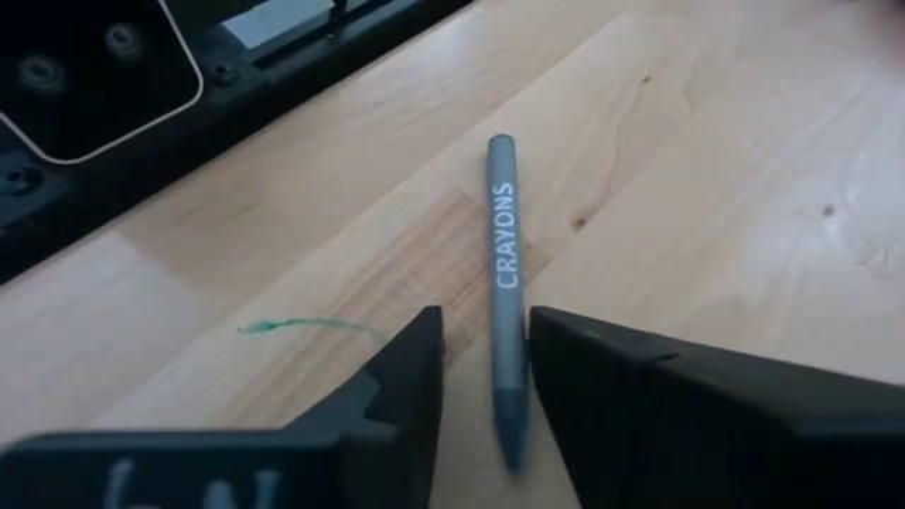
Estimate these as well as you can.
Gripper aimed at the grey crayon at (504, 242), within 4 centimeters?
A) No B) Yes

B

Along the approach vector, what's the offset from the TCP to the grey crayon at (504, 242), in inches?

0.7 inches

